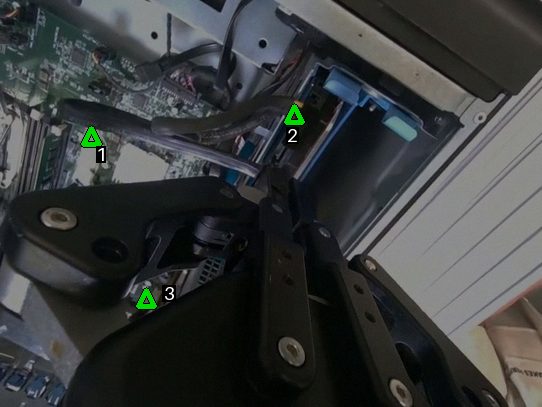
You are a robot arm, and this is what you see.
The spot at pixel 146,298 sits 39.9 centimeters from the camera.
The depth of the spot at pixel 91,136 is 31.8 centimeters.
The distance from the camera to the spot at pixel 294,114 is 15.6 centimeters.
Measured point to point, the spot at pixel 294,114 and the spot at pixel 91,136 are 24.4 centimeters apart.
